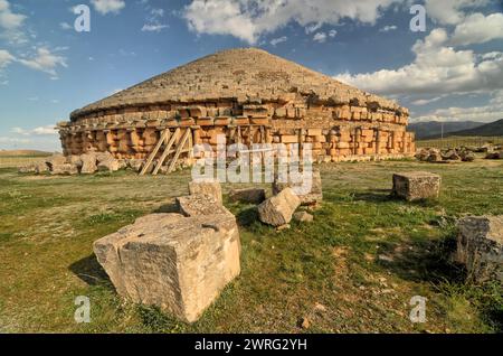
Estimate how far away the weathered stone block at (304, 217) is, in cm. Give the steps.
Edge pixels: (293, 216), (313, 216)
True size ≈ 36.0 cm
Size in the image = 313 - 293 = 20 px
Focal length ≈ 270 px
Distance = focal length × true size / size in the image = 270 × 36.0 / 20 = 486.0 cm
